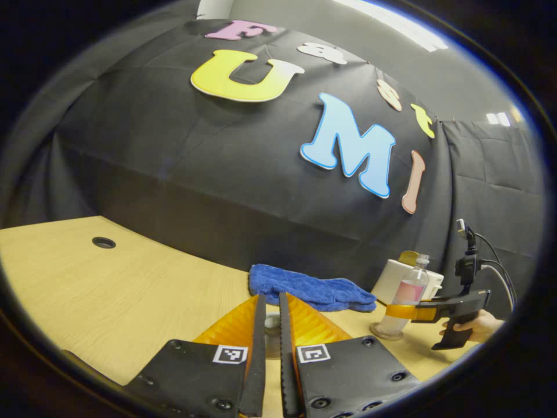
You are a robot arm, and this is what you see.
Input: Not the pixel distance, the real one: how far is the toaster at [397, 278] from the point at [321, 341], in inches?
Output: 22.1 inches.
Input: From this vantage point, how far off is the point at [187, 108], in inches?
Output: 15.4 inches.
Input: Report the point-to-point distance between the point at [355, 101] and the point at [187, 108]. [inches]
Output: 23.4 inches.
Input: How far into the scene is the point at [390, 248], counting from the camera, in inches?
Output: 23.6 inches.
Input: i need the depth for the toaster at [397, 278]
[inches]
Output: 18.3 inches.
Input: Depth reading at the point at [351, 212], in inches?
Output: 21.2 inches.
